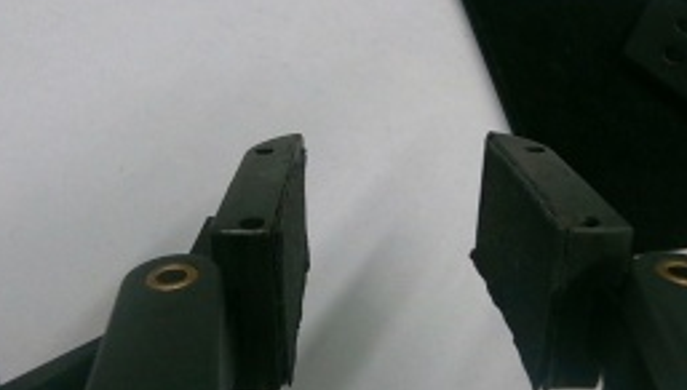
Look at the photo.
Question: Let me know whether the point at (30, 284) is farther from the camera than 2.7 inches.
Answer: yep

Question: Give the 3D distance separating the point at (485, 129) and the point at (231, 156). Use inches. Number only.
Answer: 3.0

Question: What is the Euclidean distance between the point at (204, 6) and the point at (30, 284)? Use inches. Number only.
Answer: 3.8

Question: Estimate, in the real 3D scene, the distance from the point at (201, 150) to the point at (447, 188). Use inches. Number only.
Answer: 2.6

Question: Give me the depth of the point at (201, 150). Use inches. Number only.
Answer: 6.0

